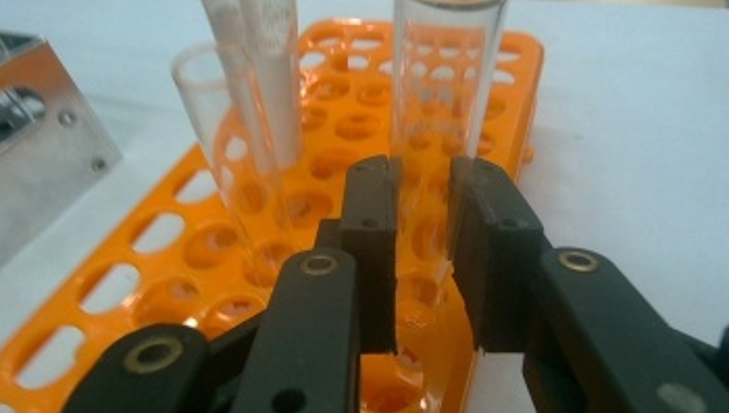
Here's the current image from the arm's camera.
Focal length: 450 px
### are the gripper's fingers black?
yes, the gripper's fingers are black.

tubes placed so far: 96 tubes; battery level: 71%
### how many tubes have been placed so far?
96 tubes have been placed so far.

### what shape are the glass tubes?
they're long, thin cylinders.

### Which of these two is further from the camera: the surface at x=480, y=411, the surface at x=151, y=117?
The surface at x=151, y=117

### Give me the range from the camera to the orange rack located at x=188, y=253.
14.6 centimeters

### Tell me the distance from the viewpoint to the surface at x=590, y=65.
27.0 centimeters

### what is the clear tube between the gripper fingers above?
it's above the orange rack.

